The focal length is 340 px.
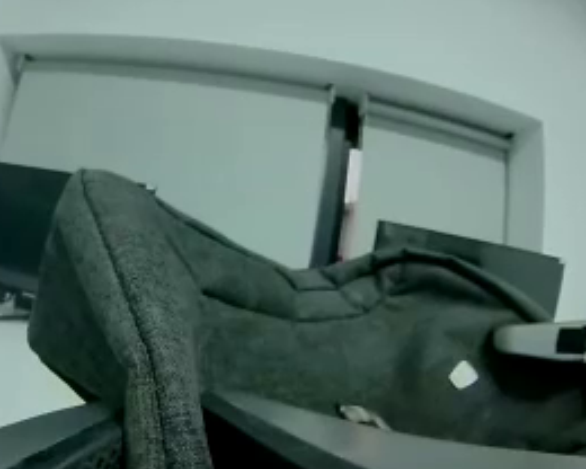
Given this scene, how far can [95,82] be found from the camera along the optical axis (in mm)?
1081

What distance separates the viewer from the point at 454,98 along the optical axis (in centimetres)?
126.9

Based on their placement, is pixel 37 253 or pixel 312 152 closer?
pixel 37 253

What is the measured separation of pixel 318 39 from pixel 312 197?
0.551m

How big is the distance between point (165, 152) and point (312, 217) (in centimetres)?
56.9

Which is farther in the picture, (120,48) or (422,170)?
(422,170)

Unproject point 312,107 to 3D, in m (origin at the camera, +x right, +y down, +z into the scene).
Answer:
(0.086, -0.471, 1.267)

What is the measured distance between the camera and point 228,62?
1.143 m

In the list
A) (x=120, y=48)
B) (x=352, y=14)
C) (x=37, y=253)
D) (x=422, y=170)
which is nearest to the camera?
(x=37, y=253)

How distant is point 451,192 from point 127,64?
4.533 feet

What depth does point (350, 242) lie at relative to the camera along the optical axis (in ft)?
4.282

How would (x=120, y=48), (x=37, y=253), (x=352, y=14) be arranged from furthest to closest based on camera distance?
(x=352, y=14) → (x=120, y=48) → (x=37, y=253)

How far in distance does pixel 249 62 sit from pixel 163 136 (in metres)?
0.410

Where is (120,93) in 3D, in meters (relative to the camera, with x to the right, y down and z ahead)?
(-0.617, -0.544, 1.102)

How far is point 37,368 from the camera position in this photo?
1.839 ft

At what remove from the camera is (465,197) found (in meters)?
1.436

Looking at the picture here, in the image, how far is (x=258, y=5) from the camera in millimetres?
1092

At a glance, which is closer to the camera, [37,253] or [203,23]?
[37,253]

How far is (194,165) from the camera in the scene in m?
1.149

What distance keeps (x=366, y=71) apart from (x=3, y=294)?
1.435 m

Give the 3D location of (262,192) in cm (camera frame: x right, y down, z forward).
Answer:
(-10.2, -14.6, 119.8)

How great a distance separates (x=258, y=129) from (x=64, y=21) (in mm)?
839

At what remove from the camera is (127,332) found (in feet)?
0.287
